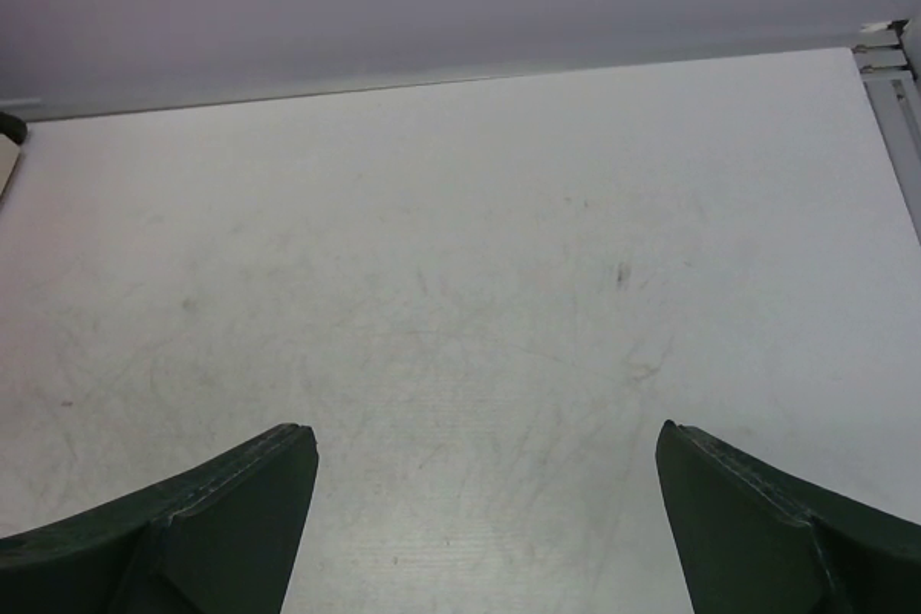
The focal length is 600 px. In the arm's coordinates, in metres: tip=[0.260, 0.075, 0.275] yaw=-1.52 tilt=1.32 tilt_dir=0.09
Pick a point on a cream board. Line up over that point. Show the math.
Cream board: at (478, 279)
Going straight down, the gripper lands at: (550, 564)
Error right in the picture ≈ -0.050 m
Error up in the picture ≈ 0.231 m
Picture right, in the arm's axes = (cos(yaw), sin(yaw)) = (cos(-1.52), sin(-1.52)) = (0.051, -0.999)
Picture up, in the arm's axes = (-sin(yaw), cos(yaw)) = (0.999, 0.051)
Move = error right × picture right + error up × picture up = -0.050 × (0.051, -0.999) + 0.231 × (0.999, 0.051) = (0.228, 0.062) m
New position = tip + move = (0.260, 0.075) + (0.228, 0.062) = (0.488, 0.137) m
Distance to move = √(0.228² + 0.062²) = 0.236 m
Lined up before moving (within 0.02 m)? 0.236 ≥ 0.02, so no
